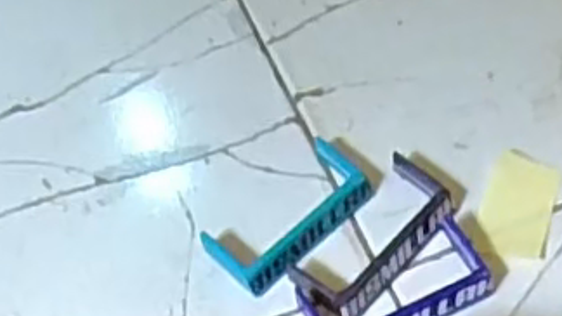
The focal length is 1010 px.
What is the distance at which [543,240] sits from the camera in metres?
0.616

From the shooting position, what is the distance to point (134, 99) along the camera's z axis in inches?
28.15

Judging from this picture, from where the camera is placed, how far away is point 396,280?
61.2 centimetres

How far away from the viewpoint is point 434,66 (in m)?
0.706

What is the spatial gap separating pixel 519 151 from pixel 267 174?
16.5cm

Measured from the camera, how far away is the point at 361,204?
0.640 m

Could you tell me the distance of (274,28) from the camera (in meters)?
0.739

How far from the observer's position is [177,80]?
2.365ft

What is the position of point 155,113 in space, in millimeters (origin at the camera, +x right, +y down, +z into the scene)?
(-87, -30, 707)

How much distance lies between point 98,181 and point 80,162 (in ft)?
0.069

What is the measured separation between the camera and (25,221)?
26.30 inches

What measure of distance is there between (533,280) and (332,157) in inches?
6.00

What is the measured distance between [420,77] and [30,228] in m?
0.283

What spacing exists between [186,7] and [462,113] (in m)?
0.222

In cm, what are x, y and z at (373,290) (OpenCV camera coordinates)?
(5.6, 7.9, 60.1)

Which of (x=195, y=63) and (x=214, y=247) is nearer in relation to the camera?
(x=214, y=247)

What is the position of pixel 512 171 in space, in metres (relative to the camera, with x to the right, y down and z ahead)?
(0.149, 0.008, 0.647)

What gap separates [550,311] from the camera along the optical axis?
0.594m

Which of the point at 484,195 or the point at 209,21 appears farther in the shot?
the point at 209,21

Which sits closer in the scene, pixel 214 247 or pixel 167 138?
pixel 214 247

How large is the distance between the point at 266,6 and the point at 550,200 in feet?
0.841
